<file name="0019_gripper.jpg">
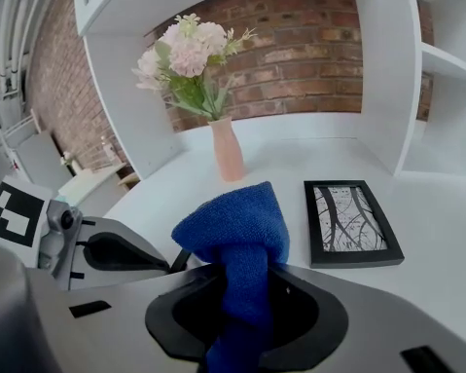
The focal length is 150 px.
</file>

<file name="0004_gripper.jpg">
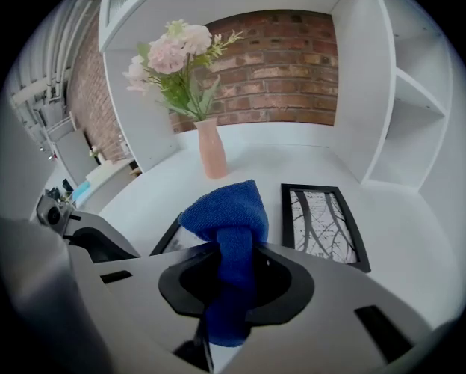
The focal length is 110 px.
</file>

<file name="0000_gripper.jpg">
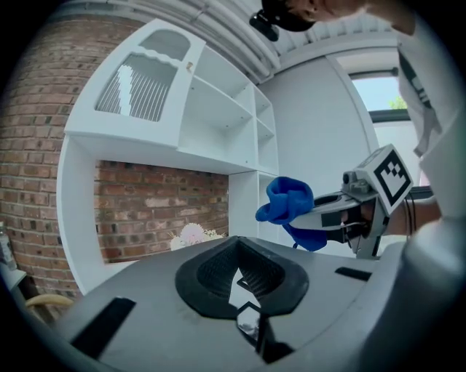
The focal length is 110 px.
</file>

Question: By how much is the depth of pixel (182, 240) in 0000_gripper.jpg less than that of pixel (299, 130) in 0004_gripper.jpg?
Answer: 10.4 cm

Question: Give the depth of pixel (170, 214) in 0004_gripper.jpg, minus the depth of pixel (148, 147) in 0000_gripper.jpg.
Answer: -3.7 cm

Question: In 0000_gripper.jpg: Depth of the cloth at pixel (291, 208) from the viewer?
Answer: 12.5 cm

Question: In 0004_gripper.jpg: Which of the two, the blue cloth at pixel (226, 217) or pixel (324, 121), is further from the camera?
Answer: pixel (324, 121)

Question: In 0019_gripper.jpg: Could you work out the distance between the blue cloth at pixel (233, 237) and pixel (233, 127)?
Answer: 48.1 cm

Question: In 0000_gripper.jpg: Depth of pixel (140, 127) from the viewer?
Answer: 19.2 cm

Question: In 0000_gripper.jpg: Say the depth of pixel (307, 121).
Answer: 89.2 cm

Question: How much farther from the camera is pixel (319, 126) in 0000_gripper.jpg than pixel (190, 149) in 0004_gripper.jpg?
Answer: 30.9 cm

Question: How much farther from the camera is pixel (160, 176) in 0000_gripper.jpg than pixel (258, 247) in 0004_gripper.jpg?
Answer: 40.8 cm

